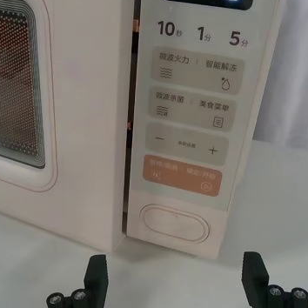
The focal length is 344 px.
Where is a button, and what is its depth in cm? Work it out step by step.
Pixel: (175, 224)
Endpoints: (140, 214), (209, 232)
Size in the image = sqrt((209 - 140)^2 + (232 - 214)^2) = 71 px
True size ≈ 5.6 cm
Distance = focal length * true size / size in the image = 344 * 5.6 / 71 = 27.1 cm
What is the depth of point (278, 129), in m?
0.587
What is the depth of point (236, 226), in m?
0.346
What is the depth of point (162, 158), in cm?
25.1
